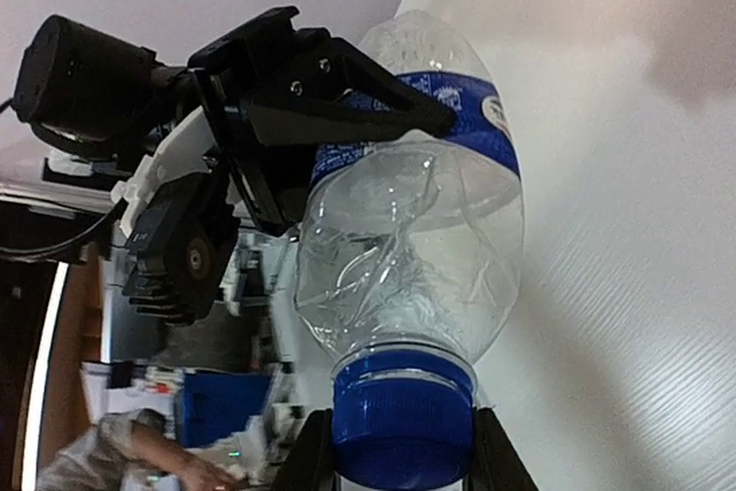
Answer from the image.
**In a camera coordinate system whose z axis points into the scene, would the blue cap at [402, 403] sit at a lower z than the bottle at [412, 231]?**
yes

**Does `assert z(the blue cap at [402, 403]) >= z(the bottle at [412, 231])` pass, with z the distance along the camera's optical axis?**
no

